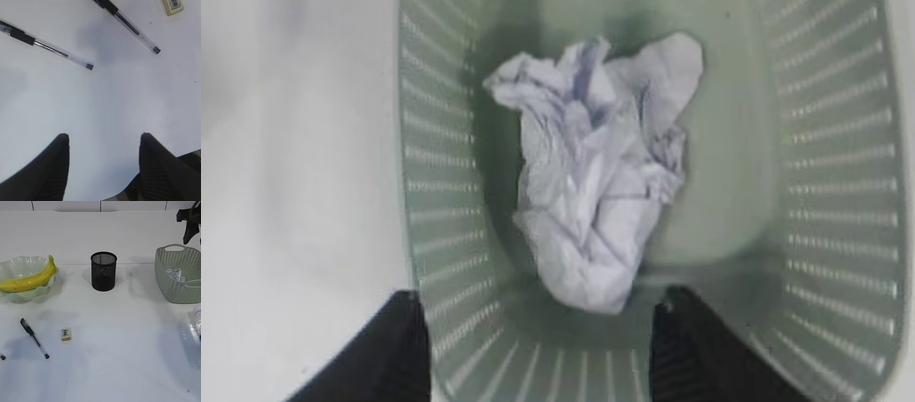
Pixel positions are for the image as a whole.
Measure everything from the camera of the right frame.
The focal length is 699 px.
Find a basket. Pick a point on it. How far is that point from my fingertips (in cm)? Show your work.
Where the fingertips would meet: at (537, 309), depth ≈ 12.1 cm
Basket: at (441, 203), depth ≈ 25.9 cm
Ahead = object depth - fingertip depth = 25.9 - 12.1 = 13.8 cm
Right of the fingertips ≈ -3.7 cm
Down from the fingertips ≈ -1.0 cm
Straight-line distance = √(ahead² + right² + down²) = √(13.8² + (-3.7)² + (-1.0)²) = 14.3 cm
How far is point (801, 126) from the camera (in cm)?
28.2
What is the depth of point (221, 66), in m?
0.326
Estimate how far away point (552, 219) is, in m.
0.274
